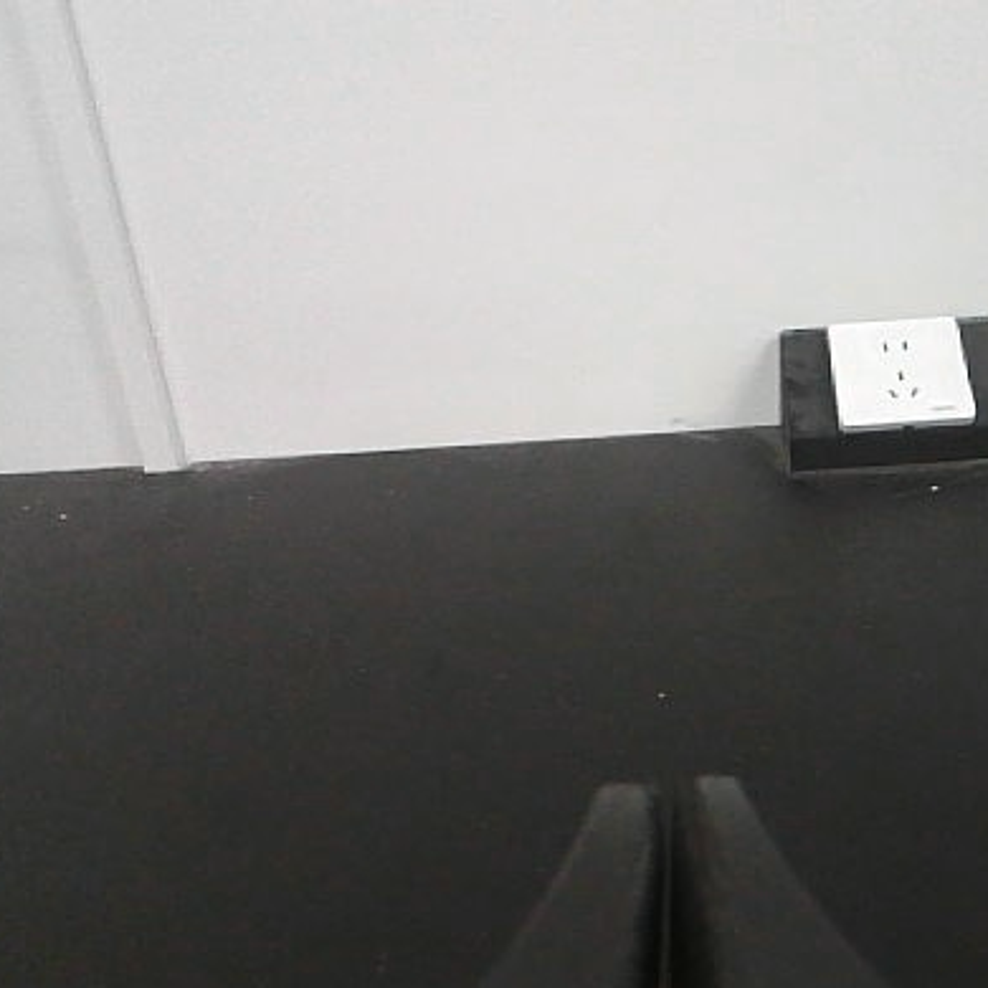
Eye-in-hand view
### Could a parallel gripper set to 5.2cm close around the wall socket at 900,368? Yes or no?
no

